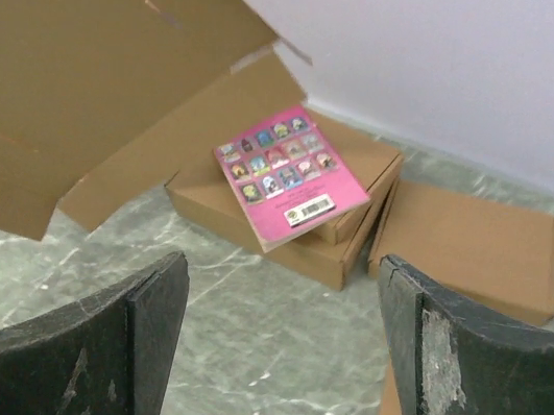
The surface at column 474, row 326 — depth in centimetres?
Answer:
8 centimeters
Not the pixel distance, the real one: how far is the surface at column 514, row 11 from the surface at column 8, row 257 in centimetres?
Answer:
70 centimeters
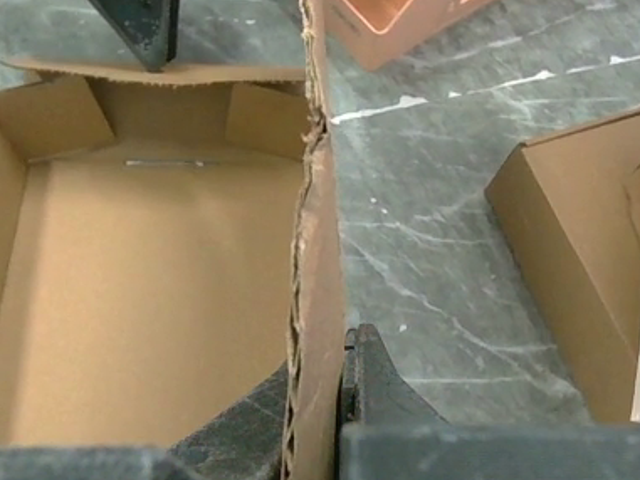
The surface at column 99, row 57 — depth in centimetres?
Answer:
48 centimeters
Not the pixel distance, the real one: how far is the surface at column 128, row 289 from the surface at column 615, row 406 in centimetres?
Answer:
30 centimeters
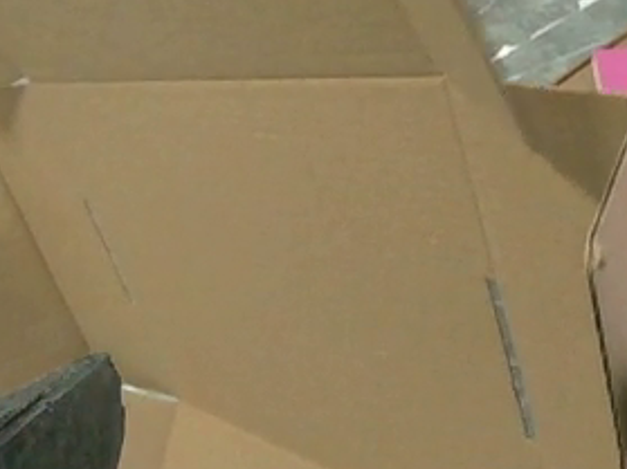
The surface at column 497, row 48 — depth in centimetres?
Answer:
62 centimeters
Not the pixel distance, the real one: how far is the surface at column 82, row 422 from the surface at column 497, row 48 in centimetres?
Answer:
53 centimeters
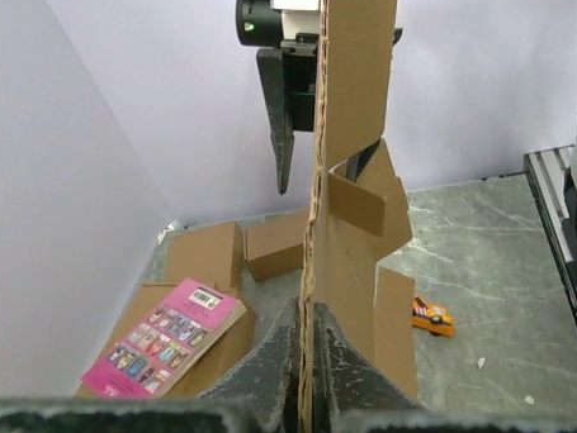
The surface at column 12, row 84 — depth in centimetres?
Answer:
74 centimeters
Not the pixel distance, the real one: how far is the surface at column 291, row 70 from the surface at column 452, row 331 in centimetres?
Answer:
40 centimeters
